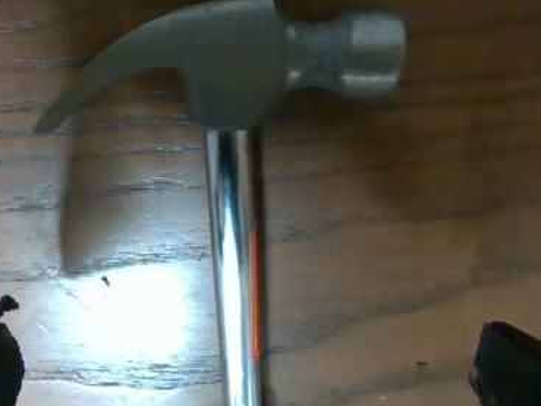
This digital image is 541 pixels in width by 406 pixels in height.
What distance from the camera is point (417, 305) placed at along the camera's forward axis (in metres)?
0.120

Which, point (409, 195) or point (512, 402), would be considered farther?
point (409, 195)

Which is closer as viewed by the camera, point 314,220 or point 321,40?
point 321,40

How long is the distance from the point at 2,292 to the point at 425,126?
4.17 inches

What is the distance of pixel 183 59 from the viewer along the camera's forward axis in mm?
82

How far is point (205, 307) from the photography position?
117mm

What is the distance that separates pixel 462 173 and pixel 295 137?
38 millimetres

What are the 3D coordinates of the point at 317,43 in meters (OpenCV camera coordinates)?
(0.008, -0.027, 0.081)

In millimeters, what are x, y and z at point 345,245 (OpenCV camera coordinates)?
(17, 10, 112)

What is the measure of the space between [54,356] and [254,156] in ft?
0.244

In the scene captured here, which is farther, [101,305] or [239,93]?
[101,305]

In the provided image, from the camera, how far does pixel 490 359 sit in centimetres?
9.4

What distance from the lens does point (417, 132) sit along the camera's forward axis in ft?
0.337

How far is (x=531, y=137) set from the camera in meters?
0.104

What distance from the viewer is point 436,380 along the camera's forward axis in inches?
5.08

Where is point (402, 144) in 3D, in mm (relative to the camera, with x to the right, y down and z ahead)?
(28, -13, 104)

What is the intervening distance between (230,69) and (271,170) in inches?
1.15

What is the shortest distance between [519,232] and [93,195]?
98mm

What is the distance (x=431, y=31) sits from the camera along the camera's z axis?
95mm

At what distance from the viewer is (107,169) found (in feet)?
0.335
